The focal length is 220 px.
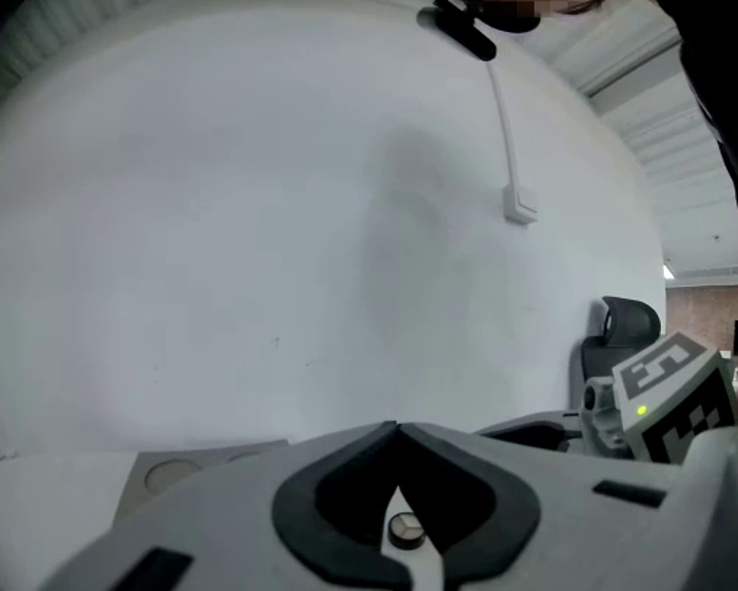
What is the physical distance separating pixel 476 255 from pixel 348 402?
0.417 m

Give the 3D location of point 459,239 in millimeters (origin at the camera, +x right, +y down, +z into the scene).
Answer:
(196, -127, 455)

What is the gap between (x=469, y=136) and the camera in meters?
0.488

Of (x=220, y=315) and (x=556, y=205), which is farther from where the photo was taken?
(x=556, y=205)

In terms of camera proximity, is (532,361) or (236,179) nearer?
(236,179)

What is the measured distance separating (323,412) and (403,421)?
0.162 m

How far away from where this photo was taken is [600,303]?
56.5cm

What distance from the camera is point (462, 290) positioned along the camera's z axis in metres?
0.447

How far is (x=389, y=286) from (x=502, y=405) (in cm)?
41.7

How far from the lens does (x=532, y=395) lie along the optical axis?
0.468 meters

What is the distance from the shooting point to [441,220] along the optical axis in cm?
45.0

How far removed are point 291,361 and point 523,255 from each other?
597 millimetres

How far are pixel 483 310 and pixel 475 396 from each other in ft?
0.664

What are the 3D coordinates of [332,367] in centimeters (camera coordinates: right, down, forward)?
(-6.8, 13.0, 38.5)

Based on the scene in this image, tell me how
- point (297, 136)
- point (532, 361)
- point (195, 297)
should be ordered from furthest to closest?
point (532, 361)
point (297, 136)
point (195, 297)

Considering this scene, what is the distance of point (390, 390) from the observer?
0.399 m

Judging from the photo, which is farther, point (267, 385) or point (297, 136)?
point (297, 136)

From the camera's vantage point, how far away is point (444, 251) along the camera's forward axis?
44.6cm

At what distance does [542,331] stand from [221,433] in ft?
2.608

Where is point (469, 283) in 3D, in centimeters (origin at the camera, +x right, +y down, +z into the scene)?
(21.9, -3.0, 45.1)

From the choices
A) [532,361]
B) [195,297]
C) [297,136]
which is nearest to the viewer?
[195,297]

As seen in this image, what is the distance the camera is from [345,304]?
400 mm

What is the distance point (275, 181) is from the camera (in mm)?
394
